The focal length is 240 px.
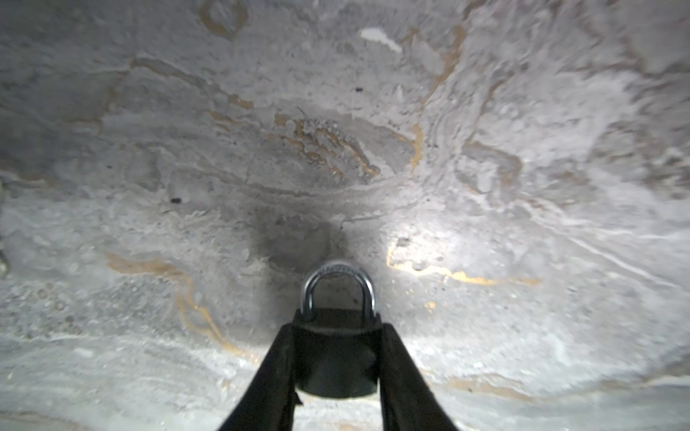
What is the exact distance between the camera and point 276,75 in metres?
0.08

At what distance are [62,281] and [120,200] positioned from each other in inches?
1.67

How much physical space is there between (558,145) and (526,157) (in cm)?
1.2

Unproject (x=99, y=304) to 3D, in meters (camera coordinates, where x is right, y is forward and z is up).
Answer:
(-0.098, 0.099, -0.040)

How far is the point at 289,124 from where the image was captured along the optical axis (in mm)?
85

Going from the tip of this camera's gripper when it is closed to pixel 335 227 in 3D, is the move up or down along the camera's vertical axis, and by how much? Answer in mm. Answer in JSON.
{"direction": "up", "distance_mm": 41}

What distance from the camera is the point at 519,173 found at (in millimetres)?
93

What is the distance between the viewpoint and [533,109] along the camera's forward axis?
0.288 ft

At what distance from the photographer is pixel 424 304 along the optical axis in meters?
0.10

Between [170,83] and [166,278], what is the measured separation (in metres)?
0.07

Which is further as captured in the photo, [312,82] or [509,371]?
[509,371]

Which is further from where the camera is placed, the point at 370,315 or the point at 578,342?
the point at 578,342

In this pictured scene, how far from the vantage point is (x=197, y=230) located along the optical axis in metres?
0.09

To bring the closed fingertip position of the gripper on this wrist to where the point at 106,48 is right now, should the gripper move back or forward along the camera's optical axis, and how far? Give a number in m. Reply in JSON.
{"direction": "back", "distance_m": 0.017}

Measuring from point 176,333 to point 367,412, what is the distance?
3.77 inches

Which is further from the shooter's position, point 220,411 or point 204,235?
point 220,411

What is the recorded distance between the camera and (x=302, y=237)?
96mm

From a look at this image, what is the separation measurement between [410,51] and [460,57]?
0.02m

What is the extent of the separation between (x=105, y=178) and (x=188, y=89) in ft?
0.14

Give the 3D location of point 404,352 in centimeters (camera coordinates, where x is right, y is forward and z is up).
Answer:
(2.0, 7.5, -4.4)

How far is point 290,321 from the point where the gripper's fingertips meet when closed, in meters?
0.02

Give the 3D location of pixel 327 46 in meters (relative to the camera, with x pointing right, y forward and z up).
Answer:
(-0.004, 0.080, 0.048)

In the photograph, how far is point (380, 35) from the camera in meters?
0.08

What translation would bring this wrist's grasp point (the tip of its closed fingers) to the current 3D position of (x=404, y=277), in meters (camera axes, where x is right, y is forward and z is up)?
(0.029, 0.008, 0.021)

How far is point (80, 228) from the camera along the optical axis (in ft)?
0.30
